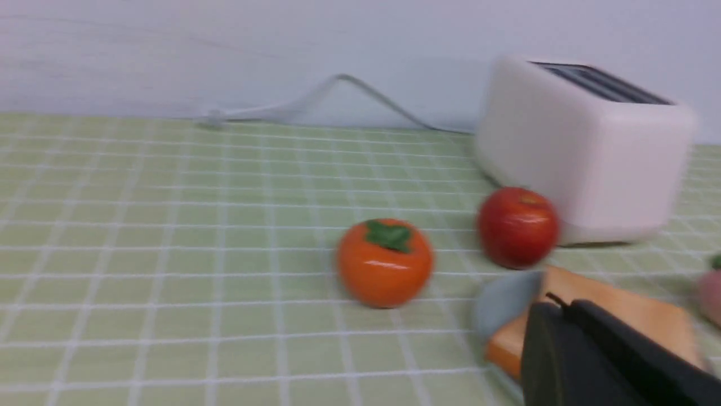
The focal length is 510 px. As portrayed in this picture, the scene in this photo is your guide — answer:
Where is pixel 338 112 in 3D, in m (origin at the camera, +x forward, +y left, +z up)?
(0.781, 0.038, 0.149)

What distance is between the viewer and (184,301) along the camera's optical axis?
39.5cm

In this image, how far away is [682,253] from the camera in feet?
1.915

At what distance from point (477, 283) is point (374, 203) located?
0.518 feet

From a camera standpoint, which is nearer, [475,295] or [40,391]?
[40,391]

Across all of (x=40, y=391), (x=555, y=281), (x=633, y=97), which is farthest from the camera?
(x=633, y=97)

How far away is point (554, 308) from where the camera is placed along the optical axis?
111 millimetres

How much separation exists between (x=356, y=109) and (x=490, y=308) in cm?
44.7

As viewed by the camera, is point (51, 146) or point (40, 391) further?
point (51, 146)

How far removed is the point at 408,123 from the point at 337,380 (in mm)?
543

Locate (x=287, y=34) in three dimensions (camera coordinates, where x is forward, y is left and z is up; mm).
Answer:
(704, 105, 241)

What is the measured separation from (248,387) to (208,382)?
26 millimetres

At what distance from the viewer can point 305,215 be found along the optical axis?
531 millimetres

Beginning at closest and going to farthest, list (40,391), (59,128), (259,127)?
(40,391)
(59,128)
(259,127)

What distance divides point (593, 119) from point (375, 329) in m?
0.282

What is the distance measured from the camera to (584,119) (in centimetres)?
48.4

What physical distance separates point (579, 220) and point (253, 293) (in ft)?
1.072

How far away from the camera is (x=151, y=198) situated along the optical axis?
0.517 meters

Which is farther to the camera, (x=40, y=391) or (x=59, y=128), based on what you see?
(x=59, y=128)

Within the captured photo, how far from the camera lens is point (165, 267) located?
0.428 m

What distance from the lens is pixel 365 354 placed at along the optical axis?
0.373 metres

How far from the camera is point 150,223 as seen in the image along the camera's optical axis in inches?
18.83

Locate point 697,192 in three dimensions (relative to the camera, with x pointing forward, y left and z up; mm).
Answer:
(756, -494, 25)
